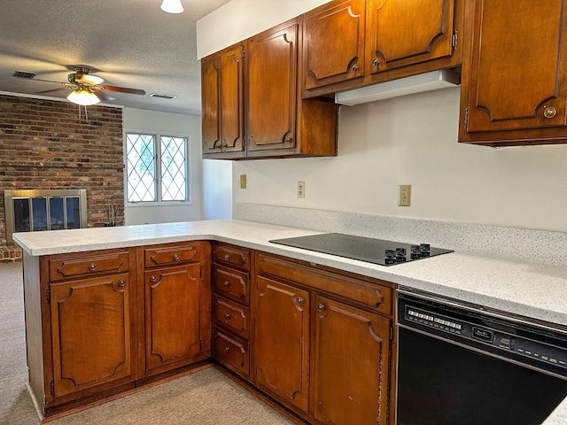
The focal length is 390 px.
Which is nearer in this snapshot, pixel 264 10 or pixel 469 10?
pixel 469 10

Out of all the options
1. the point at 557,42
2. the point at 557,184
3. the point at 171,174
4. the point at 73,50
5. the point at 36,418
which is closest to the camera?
the point at 557,42

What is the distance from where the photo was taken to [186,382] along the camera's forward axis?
7.78 ft

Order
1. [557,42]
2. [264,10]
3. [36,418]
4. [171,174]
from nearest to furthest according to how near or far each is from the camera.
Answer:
[557,42]
[36,418]
[264,10]
[171,174]

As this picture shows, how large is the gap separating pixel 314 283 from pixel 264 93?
4.40 feet

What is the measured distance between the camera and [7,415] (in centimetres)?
202

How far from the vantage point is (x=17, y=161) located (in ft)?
18.4

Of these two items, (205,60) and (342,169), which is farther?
(205,60)

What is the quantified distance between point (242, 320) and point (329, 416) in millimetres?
739

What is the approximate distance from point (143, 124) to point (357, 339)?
20.8 ft

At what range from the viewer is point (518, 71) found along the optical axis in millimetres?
1373

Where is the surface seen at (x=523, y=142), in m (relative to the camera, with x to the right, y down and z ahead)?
(0.98, -0.29, 1.60)

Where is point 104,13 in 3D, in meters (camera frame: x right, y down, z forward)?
(-1.37, -1.52, 2.98)

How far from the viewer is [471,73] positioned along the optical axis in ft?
4.91

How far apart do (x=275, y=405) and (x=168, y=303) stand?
33.4 inches

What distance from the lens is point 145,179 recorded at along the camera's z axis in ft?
23.2

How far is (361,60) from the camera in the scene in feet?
6.25

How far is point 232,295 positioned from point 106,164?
4963 mm

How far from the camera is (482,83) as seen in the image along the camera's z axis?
1.47 meters

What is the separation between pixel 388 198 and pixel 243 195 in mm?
1447

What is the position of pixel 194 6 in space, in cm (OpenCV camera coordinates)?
(-67, -155, 294)

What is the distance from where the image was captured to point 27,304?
7.20ft

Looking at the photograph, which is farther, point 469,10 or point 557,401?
point 469,10
